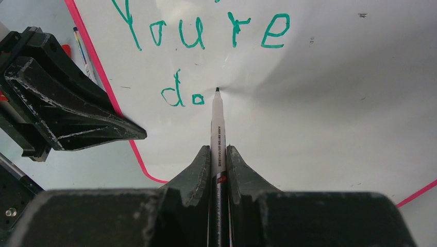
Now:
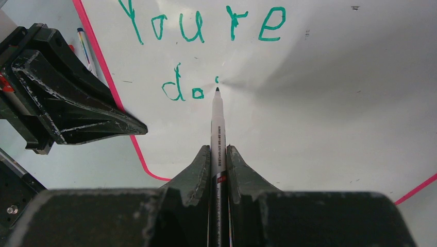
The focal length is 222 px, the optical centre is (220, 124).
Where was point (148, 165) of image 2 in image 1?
[148, 169]
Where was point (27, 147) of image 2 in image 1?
[23, 155]
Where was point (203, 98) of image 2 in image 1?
[204, 104]
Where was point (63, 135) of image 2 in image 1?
[60, 141]
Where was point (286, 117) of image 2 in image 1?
[288, 123]
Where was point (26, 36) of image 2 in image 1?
[19, 41]
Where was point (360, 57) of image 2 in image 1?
[366, 65]
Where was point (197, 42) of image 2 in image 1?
[197, 48]
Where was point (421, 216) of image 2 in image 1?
[421, 218]
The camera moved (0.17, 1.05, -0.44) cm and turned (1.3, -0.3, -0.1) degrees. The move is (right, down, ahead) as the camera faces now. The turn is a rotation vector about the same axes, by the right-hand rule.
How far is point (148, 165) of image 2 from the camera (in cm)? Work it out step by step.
Match in image 1: (148, 169)
Lens distortion: small
Corrected for the turn = (148, 169) rotated by (-1.3, 0.3, 0.1) degrees = (149, 174)
Parallax in y = 174 - 165 = 9 px, too small to triangulate
Estimated depth ≈ 31.0 cm
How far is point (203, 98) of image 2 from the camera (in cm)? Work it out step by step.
Match in image 1: (204, 104)
Lens distortion: small
Corrected for the turn = (204, 104) rotated by (-1.3, 0.3, 0.1) degrees = (205, 109)
Parallax in y = 109 - 98 = 11 px
Pixels from centre = 109 - 124 = -15 px
Depth = (focal length · move down - pixels from centre · move ahead) / parallax = (222 · 1.05 - (-15) · (-0.44)) / 11 = (233.1 - 6.6) / 11 = 226.5 / 11 = 20.6 cm
